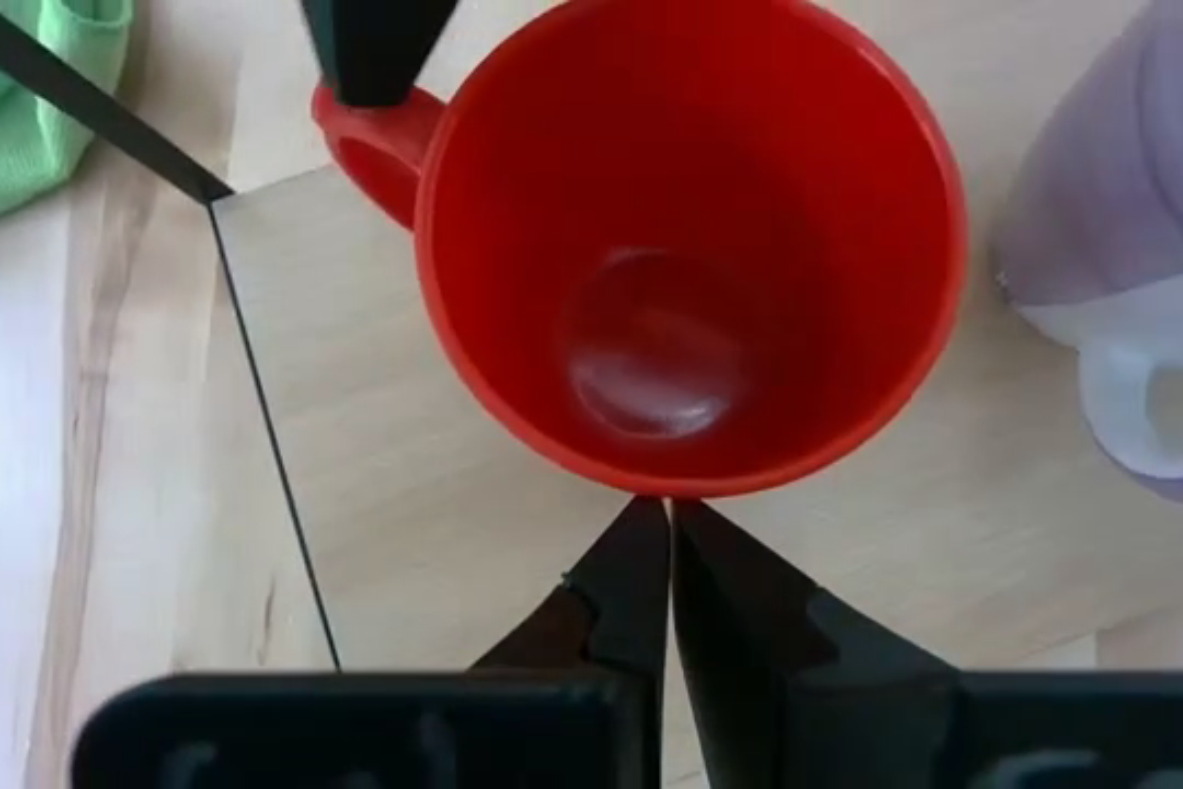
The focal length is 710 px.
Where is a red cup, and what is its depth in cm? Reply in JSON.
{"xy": [671, 189], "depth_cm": 13.0}
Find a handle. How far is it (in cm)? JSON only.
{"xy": [380, 139], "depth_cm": 11.9}
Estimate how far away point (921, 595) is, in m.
0.19
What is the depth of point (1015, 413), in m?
0.20
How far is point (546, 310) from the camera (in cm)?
13.8
